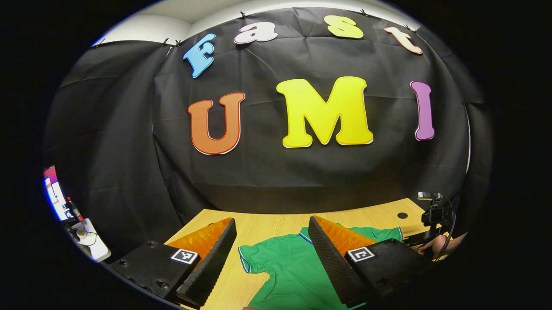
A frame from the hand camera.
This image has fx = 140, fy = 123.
What distance separates point (383, 177) from the camera in inches? Answer: Approximately 15.2 inches
What distance separates point (328, 139) from the camera in inches? Answer: Approximately 15.9 inches
What distance separates point (277, 182) from the camera in inches? Answer: Approximately 18.2 inches
What distance separates point (166, 122) from the camera in inches? Answer: Approximately 17.4 inches
What distance separates point (261, 76) from the camera in inches? Answer: Approximately 15.6 inches
